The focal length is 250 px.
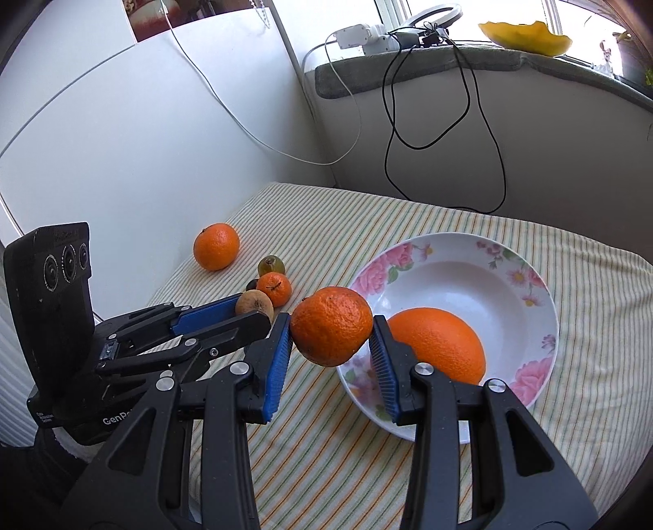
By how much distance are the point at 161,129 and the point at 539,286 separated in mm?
520

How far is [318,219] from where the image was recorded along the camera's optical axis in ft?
1.16

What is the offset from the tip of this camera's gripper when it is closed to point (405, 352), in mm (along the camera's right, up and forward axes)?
(28, 0, -43)

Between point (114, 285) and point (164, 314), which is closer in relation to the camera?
point (164, 314)

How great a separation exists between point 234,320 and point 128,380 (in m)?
0.07

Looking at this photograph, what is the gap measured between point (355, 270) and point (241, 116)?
1.232ft

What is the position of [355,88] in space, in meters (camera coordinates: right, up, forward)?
(0.055, 0.337, 0.421)

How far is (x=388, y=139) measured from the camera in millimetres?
471

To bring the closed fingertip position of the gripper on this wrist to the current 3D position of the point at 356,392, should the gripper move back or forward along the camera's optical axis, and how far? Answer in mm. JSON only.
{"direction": "forward", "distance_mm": 20}

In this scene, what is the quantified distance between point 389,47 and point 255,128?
0.32 m

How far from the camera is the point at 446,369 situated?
113 millimetres

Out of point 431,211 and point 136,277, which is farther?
point 136,277

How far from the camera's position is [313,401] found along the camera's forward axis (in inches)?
7.04

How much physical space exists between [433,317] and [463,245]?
4.21 inches

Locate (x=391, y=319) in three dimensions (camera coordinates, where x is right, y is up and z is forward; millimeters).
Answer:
(40, -40, 153)

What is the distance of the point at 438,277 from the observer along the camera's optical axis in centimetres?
21.4

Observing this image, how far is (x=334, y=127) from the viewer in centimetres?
53.2

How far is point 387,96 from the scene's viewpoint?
0.39 meters

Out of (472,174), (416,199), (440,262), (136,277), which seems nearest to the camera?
(440,262)

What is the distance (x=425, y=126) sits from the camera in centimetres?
40.2

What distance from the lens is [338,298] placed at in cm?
10.4

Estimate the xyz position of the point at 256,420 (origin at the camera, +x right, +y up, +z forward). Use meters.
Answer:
(-0.022, -0.050, 0.062)

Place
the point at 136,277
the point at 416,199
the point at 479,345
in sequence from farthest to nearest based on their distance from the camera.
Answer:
1. the point at 416,199
2. the point at 136,277
3. the point at 479,345

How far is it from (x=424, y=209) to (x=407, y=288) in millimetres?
132

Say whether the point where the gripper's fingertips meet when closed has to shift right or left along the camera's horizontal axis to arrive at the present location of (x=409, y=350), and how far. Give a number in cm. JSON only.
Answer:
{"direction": "right", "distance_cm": 3.0}

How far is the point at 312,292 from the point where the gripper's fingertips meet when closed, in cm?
13.7

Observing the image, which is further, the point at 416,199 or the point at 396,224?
the point at 416,199
